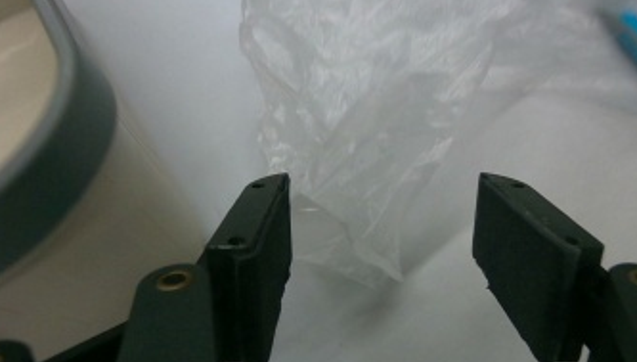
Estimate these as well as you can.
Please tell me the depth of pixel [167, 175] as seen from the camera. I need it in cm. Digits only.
18.7
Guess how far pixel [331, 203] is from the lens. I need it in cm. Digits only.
16.0
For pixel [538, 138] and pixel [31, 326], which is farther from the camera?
pixel [538, 138]
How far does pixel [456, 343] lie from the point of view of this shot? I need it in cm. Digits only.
12.9
